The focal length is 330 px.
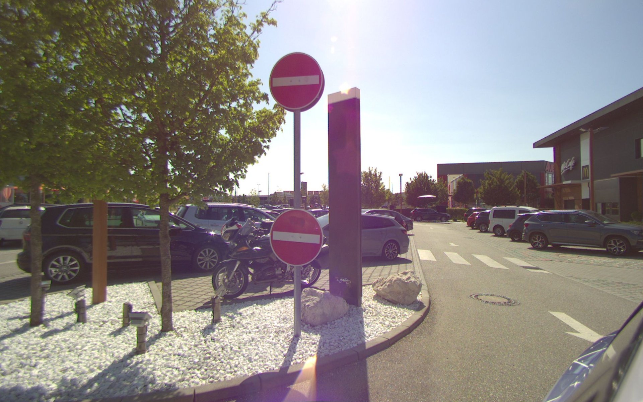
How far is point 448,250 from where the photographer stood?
13.3 metres

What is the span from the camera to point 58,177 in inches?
141

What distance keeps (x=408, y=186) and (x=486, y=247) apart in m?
34.5

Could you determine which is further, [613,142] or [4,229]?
[613,142]

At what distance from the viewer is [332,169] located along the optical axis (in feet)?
16.4

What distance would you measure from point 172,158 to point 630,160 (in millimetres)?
34823

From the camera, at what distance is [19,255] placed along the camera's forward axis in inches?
245

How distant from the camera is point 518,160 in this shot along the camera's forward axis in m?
77.6

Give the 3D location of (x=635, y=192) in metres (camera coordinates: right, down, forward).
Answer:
(24.14, -0.38, 25.20)

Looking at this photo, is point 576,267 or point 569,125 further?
point 569,125

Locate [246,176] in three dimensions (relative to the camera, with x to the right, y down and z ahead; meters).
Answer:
(-0.92, -0.26, 4.34)

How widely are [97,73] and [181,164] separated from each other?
105 cm

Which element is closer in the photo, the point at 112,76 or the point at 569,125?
the point at 112,76

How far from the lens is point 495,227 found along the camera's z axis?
21.1 metres

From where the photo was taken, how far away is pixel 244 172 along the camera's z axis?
4373mm

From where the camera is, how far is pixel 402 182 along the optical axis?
4383 centimetres

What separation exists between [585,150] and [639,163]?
8.27 meters

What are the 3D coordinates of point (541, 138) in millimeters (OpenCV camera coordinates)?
(26339, -6577, 39064)

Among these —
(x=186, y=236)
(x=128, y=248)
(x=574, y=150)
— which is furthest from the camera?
(x=574, y=150)

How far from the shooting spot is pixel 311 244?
19.5 ft

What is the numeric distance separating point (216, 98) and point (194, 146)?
0.55 meters

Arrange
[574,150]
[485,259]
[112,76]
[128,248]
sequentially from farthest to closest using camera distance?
[574,150] → [485,259] → [128,248] → [112,76]

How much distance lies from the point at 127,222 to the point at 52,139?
15.5 feet
